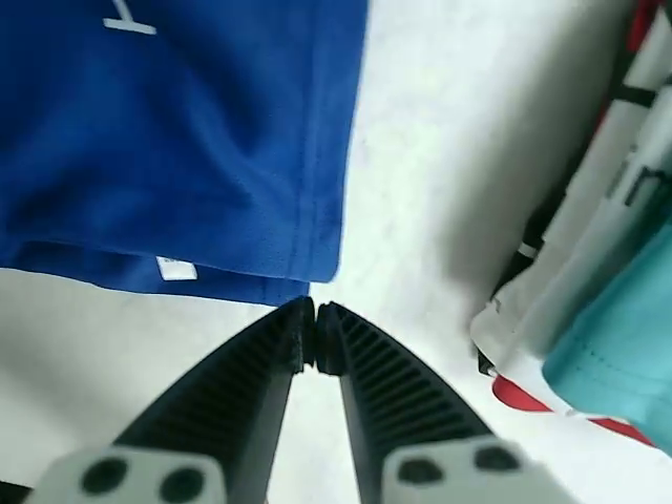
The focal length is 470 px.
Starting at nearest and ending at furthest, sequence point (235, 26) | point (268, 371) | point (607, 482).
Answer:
point (268, 371), point (235, 26), point (607, 482)

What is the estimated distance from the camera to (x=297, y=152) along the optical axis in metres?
0.181

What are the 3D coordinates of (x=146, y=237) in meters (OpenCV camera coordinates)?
(-0.081, -0.006, 0.192)

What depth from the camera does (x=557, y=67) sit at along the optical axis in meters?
0.168

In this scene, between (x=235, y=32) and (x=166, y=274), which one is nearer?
(x=235, y=32)

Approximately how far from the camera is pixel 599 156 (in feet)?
0.484

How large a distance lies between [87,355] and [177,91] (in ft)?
0.463

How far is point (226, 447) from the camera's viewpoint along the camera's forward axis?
0.083 metres

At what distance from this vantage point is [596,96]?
17.2 centimetres

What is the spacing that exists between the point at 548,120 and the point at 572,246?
54mm

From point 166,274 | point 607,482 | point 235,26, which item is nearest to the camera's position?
point 235,26

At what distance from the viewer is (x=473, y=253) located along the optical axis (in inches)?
7.93

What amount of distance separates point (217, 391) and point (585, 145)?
0.157 metres

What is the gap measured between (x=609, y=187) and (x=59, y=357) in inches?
9.81

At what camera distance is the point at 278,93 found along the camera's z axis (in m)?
0.170

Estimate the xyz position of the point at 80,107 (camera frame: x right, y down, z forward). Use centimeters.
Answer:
(-9.9, -5.4, 17.6)

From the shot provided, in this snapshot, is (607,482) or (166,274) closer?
(166,274)

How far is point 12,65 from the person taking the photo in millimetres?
171

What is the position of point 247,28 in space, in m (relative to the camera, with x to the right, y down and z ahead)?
(-0.034, -0.075, 0.160)

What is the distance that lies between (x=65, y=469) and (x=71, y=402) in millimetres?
209

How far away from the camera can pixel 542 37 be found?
16.4cm

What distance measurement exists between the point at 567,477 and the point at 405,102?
0.223 meters
